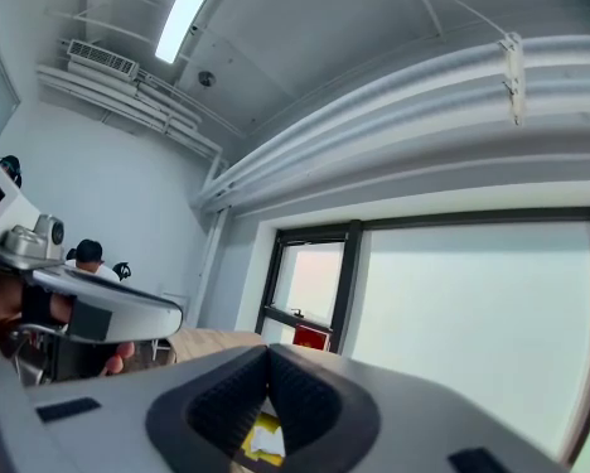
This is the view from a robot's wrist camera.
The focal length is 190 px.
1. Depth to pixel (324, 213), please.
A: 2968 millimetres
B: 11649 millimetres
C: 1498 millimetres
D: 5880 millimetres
C
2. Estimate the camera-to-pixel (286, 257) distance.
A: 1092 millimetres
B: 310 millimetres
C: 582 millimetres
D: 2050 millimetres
D
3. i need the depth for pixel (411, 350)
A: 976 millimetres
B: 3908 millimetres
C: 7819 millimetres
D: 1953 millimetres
A
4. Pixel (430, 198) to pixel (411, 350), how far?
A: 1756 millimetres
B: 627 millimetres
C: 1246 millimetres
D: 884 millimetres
D
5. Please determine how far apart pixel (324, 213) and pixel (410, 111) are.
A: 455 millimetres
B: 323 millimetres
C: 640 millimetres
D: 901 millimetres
D
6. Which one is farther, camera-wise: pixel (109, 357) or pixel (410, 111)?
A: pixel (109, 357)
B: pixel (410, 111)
B
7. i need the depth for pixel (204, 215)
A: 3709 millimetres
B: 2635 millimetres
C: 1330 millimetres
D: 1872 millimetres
B
